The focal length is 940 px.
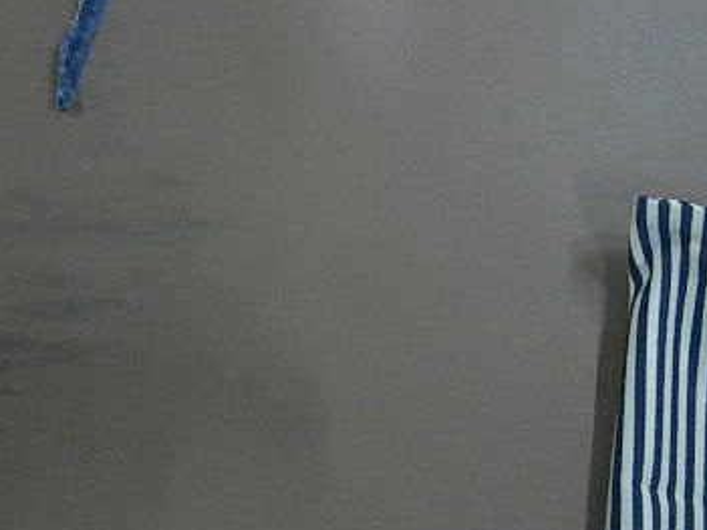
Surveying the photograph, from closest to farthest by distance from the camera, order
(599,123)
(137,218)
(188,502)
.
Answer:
1. (188,502)
2. (137,218)
3. (599,123)

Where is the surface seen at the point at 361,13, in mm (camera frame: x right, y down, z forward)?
(3, -82, 301)

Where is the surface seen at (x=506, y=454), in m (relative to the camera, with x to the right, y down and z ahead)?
(0.043, 0.053, 0.261)

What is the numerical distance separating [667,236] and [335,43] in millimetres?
120

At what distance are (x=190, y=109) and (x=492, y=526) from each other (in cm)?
14.6

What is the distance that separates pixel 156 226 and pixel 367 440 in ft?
0.27

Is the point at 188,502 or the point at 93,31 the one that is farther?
the point at 93,31

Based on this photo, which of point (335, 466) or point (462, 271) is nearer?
point (335, 466)

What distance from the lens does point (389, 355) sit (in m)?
0.27

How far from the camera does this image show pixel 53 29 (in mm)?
281

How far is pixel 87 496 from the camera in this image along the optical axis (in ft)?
0.79

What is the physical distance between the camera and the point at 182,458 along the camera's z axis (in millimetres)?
247

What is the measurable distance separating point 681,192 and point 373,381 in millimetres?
123

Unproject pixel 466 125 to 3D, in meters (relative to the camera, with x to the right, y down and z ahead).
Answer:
(0.036, -0.044, 0.294)

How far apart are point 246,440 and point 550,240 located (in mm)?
109

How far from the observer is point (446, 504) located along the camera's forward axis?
254 millimetres

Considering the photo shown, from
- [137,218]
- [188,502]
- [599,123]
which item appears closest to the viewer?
[188,502]

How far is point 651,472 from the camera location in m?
0.26

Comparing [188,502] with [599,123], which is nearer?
[188,502]

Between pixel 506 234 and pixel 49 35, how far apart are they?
14.7 cm

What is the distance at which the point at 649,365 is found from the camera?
0.893 ft

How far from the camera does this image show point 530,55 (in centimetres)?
30.7

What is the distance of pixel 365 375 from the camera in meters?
0.26
